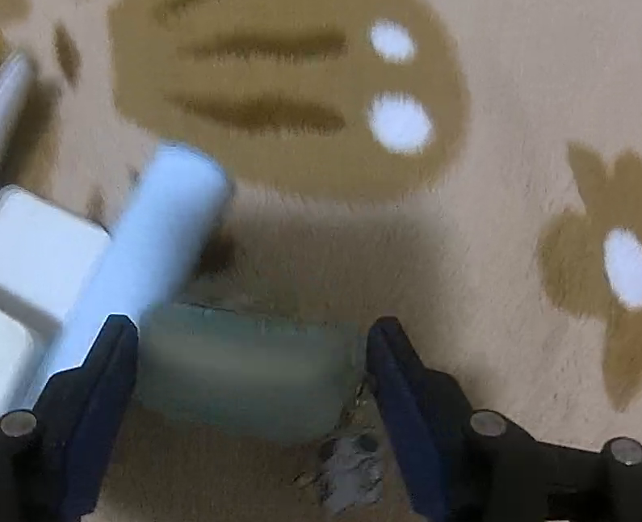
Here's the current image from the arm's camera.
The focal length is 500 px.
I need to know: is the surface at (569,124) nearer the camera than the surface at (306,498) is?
no
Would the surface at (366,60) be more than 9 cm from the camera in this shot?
yes
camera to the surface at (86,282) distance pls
14.9 cm
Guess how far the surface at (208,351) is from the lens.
11.3 cm
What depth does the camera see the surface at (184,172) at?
15.3 cm
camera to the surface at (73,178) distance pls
17.0 cm
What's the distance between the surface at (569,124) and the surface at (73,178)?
22.1 cm
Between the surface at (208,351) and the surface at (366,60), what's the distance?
14.7 cm
